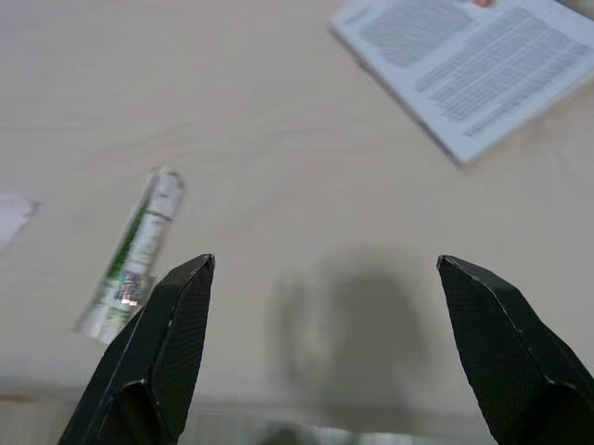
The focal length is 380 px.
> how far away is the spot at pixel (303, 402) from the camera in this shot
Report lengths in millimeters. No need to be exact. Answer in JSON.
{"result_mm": 249}
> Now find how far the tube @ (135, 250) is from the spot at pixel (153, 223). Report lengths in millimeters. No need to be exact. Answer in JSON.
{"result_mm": 25}
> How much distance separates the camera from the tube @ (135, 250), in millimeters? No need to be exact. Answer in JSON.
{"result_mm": 300}
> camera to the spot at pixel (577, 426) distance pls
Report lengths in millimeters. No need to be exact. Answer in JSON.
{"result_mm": 62}
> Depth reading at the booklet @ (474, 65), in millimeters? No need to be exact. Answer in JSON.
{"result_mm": 299}
